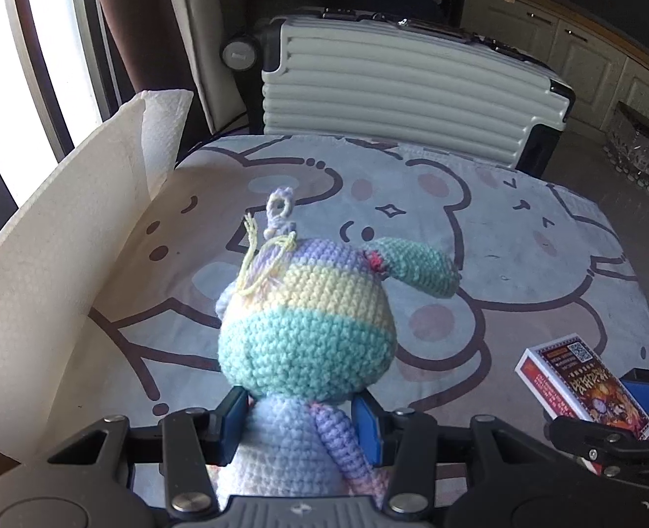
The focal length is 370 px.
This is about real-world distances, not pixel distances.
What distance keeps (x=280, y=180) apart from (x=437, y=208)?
202 millimetres

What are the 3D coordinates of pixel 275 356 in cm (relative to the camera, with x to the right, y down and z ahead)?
(-1.5, 2.8, 10.9)

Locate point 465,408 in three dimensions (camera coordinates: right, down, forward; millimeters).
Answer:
(122, 122, 281)

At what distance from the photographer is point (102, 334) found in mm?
294

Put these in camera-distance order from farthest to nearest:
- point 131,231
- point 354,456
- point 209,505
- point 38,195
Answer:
point 131,231
point 38,195
point 354,456
point 209,505

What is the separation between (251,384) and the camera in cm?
11.2

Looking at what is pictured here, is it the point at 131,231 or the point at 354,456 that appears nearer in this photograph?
the point at 354,456

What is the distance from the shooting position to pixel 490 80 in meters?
0.440

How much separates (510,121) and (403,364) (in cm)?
41.9

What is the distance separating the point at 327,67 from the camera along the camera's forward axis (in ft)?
1.389

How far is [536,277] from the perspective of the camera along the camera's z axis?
0.392 m

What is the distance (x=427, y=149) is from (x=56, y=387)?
56.3cm

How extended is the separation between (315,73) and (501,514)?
18.83 inches

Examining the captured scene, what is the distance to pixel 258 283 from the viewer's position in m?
0.119

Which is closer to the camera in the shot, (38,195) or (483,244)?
(38,195)

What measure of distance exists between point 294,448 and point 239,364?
0.032 meters

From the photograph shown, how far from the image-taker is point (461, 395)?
0.290 metres

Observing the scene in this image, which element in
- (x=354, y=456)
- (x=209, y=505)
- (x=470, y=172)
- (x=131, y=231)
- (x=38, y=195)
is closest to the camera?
(x=209, y=505)

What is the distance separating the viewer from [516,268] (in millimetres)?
397

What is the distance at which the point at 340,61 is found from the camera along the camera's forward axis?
0.419 metres

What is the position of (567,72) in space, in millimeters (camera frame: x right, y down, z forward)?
(987, -787, 1081)

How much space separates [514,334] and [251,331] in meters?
0.316

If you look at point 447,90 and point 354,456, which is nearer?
point 354,456
